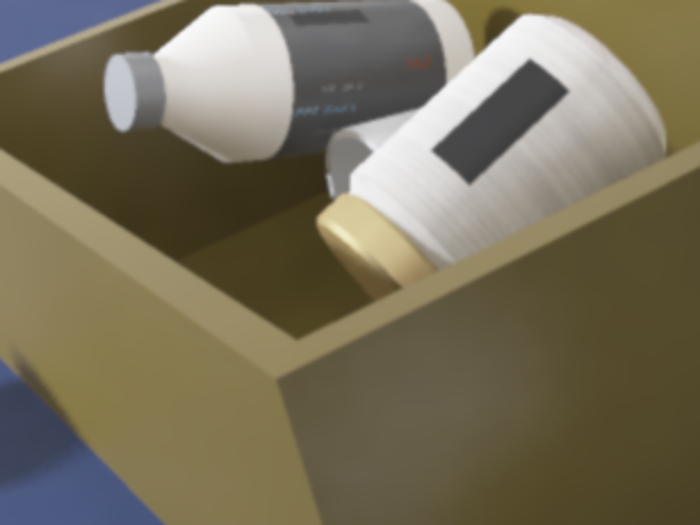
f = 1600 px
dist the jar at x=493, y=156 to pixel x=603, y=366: 0.105 m
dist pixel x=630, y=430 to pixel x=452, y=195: 0.107 m
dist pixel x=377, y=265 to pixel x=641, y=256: 0.108 m
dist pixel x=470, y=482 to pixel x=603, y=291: 0.062 m
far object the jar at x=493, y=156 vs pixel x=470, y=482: the jar at x=493, y=156
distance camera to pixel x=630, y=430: 0.443 m
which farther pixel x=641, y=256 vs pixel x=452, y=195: pixel x=452, y=195
